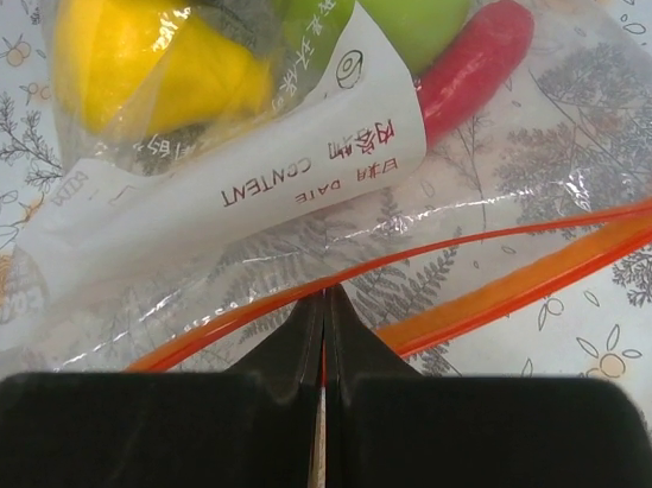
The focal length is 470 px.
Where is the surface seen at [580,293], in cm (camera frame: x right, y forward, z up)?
(10.5, 19.2, -2.1)

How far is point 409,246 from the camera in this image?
20.6 centimetres

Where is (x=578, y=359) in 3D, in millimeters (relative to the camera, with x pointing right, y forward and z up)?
(103, 189, -47)

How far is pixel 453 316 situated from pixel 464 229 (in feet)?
0.124

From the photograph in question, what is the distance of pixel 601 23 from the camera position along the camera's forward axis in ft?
0.654

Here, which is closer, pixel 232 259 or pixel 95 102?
pixel 95 102

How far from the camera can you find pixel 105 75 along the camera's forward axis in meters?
0.172

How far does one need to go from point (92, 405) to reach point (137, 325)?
19.4cm

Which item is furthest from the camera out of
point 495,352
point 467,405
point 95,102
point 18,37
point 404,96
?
point 18,37

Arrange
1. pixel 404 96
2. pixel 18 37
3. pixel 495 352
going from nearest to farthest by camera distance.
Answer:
1. pixel 404 96
2. pixel 495 352
3. pixel 18 37

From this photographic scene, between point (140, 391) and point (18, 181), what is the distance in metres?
0.262

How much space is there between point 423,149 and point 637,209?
0.112 meters

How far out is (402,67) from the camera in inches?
4.73

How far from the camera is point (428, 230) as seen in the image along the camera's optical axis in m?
0.205

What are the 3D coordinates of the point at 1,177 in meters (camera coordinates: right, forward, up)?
(-0.173, 0.247, 0.036)

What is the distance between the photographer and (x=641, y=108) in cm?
19.3

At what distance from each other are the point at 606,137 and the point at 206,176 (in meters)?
0.168

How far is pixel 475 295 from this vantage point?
7.82 inches

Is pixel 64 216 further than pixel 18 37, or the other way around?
pixel 18 37

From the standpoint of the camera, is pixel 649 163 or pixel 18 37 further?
pixel 18 37

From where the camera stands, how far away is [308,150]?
12.6 centimetres

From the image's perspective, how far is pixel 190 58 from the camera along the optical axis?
0.594 feet
